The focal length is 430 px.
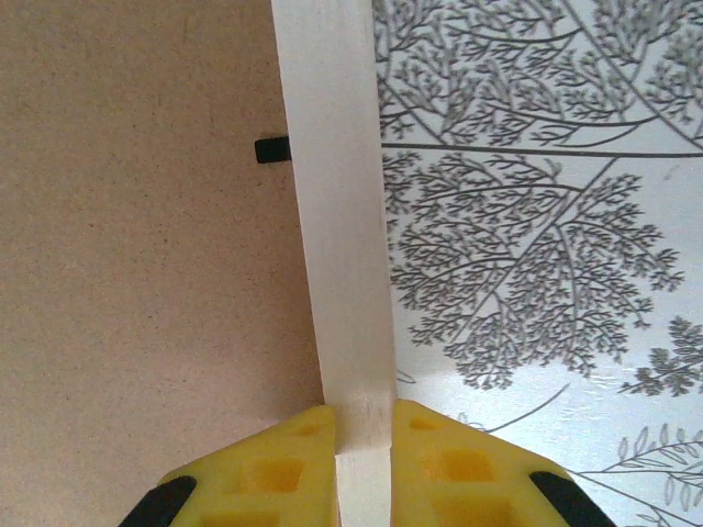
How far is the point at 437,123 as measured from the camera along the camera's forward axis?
0.282ft

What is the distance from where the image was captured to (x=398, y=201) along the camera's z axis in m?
0.091

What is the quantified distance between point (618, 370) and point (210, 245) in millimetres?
102

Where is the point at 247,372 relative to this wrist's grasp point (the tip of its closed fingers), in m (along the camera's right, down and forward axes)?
(-0.028, -0.008, 0.014)

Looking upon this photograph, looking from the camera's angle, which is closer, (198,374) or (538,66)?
(538,66)

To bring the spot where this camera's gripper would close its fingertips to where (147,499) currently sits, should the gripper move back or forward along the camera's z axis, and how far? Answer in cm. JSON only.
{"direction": "back", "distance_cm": 3.6}

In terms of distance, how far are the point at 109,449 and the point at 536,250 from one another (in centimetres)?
12.4

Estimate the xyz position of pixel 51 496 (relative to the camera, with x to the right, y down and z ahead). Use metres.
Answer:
(-0.090, 0.069, 0.125)

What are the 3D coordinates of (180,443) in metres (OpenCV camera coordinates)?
(-0.047, 0.049, 0.116)

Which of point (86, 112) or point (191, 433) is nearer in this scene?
point (86, 112)

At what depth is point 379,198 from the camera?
3.35 inches

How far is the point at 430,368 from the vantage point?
105 mm

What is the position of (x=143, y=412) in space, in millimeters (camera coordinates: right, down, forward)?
(-56, 40, 113)

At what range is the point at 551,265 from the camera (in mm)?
95

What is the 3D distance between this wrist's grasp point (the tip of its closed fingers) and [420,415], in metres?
0.017

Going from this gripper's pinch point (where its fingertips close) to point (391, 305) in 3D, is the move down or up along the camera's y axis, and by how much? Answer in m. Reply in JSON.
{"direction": "up", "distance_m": 0.027}

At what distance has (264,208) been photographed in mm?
93

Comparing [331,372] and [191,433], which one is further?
[191,433]

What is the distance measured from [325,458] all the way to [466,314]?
48mm

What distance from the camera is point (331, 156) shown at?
0.272ft

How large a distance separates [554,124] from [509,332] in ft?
0.154

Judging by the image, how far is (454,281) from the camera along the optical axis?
3.82 inches

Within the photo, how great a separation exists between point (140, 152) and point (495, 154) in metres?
0.075

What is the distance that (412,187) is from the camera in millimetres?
90

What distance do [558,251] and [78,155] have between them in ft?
0.353
